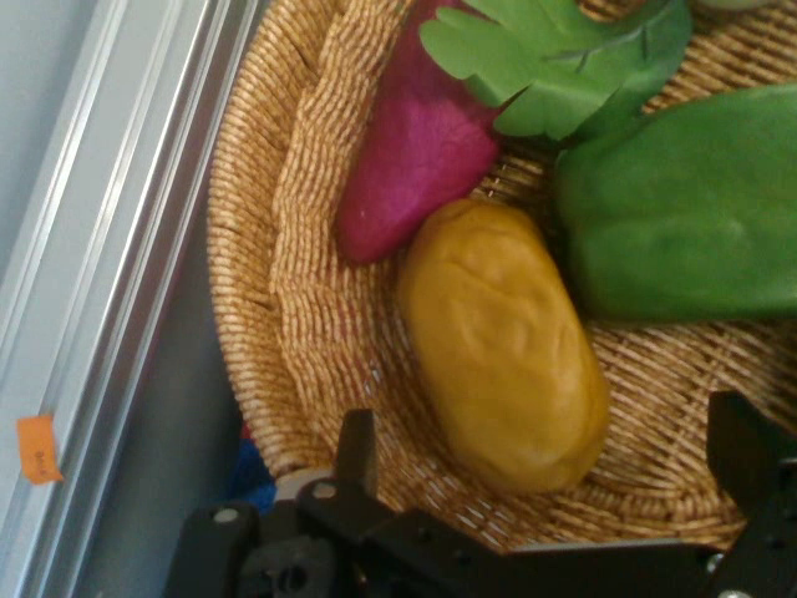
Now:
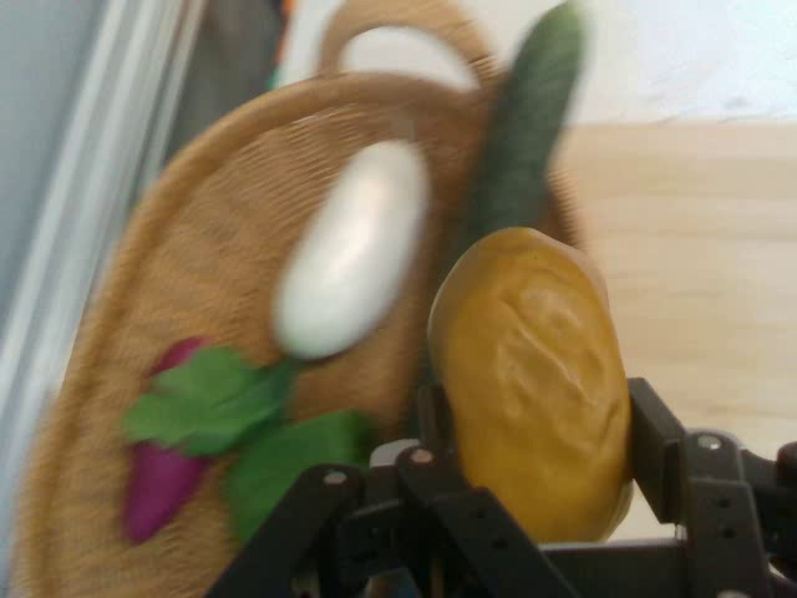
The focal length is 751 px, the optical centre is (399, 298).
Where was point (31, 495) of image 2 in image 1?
[238, 154]
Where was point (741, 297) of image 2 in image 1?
out of view
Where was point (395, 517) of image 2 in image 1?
moved
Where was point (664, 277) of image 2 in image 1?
out of view
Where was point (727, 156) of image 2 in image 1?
out of view
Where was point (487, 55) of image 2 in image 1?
out of view
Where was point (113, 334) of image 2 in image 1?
out of view
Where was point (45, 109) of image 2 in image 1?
out of view
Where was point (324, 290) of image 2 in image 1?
out of view
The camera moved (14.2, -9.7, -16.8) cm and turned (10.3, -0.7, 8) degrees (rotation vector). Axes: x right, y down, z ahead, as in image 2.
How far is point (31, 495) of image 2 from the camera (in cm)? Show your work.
Same point in image 1: (238, 154)
Lens distortion: small
With the camera's turn undone = (238, 154) rotated by (-10.3, 0.7, -8) degrees = (241, 313)
Shift in x = 241 − 31 = 210 px
Pixels from centre = 241 − 399 = -158 px
Depth = (focal length × move right − pixels from centre × move ahead) ÷ shift = (751 × 14.2 − (-158) × (-16.8)) ÷ 210 = (10664.2 − 2654.4) ÷ 210 = 8009.8 ÷ 210 = 38.1 cm
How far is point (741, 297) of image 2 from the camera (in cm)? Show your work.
Same point in image 1: out of view, so can't triangulate
Depth ≈ 41.5 cm
